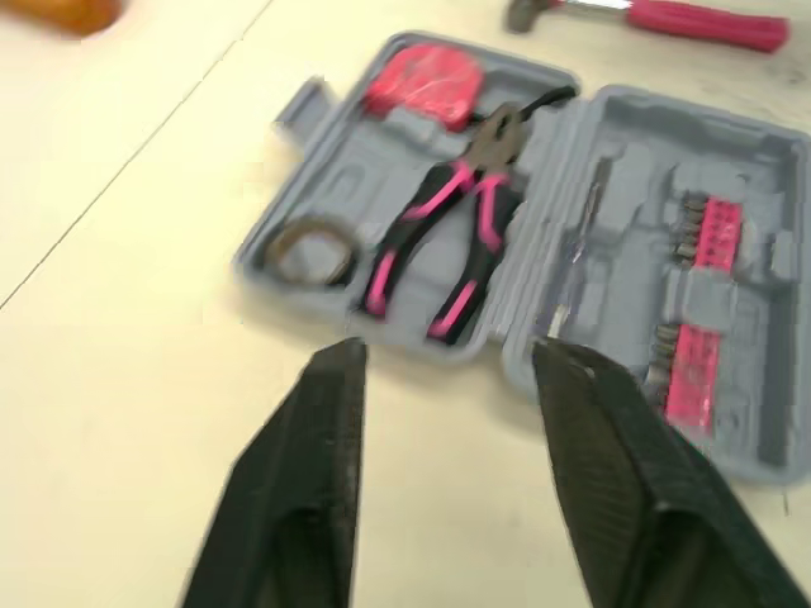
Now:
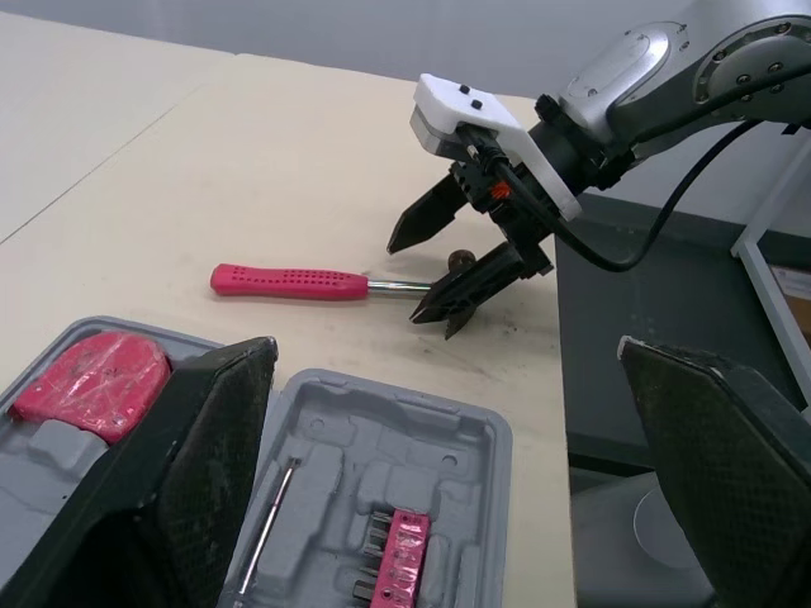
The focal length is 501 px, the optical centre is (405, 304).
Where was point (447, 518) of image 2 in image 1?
[752, 213]
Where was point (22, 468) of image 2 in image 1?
[383, 140]
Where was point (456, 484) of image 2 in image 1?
[756, 192]
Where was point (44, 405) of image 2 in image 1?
[393, 95]
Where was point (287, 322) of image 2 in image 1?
[567, 57]
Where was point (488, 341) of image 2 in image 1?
[773, 87]
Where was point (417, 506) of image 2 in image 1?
[729, 197]
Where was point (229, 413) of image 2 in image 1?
on the gripper
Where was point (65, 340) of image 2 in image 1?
[387, 50]
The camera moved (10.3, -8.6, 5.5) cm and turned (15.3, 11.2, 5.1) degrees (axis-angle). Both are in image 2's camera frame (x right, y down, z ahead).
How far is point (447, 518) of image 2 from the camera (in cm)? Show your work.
In image 1: (752, 213)
Lens distortion: small
Without the rotation = (752, 213) rotated by (-15.3, -11.2, -5.1) degrees = (616, 328)
Parallax in y = 328 − 518 = -190 px
Pixels from centre = 328 − 304 = 24 px
Depth = (focal length × move down − pixels from centre × move ahead) / parallax = (501 × (-8.6) − 24 × 5.5) / (-190) = (-4308.6 − 132) / (-190) = -4440.6 / (-190) = 23.4 cm
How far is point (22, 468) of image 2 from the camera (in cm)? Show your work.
In image 1: (383, 140)
Lens distortion: small
Without the rotation = (383, 140) rotated by (-15.3, -11.2, -5.1) degrees = (277, 284)
Parallax in x = 277 − 22 = 255 px
Pixels from centre = 277 − 405 = -128 px
Depth = (focal length × move right − pixels from centre × move ahead) / parallax = (501 × 10.3 − (-128) × 5.5) / 255 = (5160.3 − (-704)) / 255 = 5864.3 / 255 = 23.0 cm
